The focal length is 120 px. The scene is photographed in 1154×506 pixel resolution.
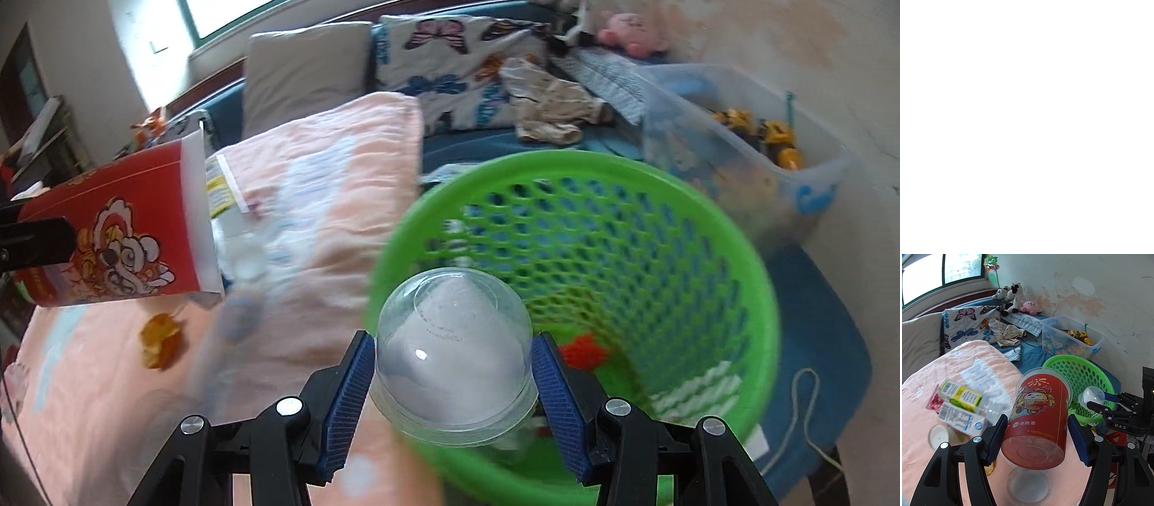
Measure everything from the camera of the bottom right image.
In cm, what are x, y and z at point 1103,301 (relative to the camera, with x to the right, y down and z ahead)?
(52.9, -59.2, 60.0)

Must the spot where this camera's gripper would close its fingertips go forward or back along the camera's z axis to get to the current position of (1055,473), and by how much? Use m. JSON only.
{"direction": "forward", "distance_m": 0.056}

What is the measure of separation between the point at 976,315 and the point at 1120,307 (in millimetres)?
1202

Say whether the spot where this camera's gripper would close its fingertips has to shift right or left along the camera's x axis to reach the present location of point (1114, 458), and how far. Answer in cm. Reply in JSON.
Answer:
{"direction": "right", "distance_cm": 4.9}

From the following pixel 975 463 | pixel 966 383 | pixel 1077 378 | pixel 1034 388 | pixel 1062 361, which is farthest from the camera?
pixel 1077 378

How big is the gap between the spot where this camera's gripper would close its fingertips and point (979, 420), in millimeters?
121

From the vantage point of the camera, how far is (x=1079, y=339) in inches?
29.04

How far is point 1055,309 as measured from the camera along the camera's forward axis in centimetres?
95.5

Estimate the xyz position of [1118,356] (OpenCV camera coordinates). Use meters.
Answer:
(0.704, -0.201, 0.729)

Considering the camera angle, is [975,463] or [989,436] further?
[989,436]

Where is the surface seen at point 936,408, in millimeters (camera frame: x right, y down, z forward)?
(-242, 68, 237)

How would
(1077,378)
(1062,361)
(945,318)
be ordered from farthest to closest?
1. (945,318)
2. (1077,378)
3. (1062,361)

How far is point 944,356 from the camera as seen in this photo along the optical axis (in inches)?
16.13

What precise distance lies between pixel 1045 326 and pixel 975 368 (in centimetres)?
59.8

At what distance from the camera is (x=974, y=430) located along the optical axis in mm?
183

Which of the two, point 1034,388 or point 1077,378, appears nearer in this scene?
point 1034,388

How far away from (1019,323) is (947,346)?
70.9cm

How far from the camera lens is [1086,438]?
0.073 metres

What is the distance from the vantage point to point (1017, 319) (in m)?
1.074

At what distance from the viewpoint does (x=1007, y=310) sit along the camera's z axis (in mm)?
1100

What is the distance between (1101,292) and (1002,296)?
3.233 feet

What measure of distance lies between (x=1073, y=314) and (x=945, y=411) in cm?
105.8

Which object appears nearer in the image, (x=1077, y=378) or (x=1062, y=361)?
(x=1062, y=361)

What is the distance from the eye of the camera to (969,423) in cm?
19.0

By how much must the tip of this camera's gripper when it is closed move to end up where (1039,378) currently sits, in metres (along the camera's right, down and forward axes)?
(0.003, -0.042, 0.005)

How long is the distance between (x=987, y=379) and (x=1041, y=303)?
3.477 ft

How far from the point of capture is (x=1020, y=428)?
0.283 ft
